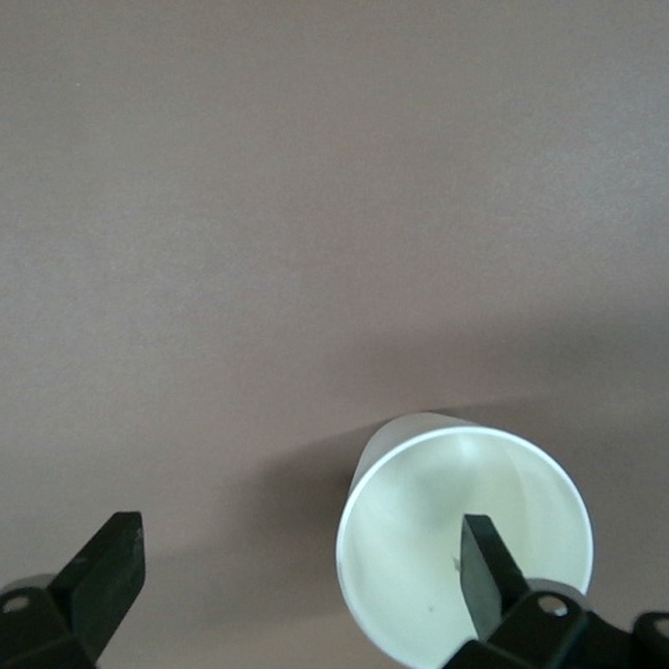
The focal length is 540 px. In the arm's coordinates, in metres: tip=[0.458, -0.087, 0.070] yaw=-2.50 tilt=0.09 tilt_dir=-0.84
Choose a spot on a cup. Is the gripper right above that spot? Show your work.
Cup: at (432, 467)
Spot straight below the gripper: (315, 479)
Offset right in the image ≈ 0.052 m
Offset up in the image ≈ 0.005 m
Image right, in the arm's axes = (cos(yaw), sin(yaw)) = (cos(-2.50), sin(-2.50)) = (-0.801, -0.598)
Image up, in the arm's axes = (-sin(yaw), cos(yaw)) = (0.598, -0.801)
Move = offset right * image right + offset up * image up = 0.052 * (-0.801, -0.598) + 0.005 * (0.598, -0.801) = (-0.039, -0.035) m
Goal = tip + move = (0.458, -0.087) + (-0.039, -0.035) = (0.419, -0.122) m
Length of the move = sqrt((-0.039)^2 + (-0.035)^2) = 0.052 m
Lined up (within 0.02 m)? 0.052 >= 0.02, so no
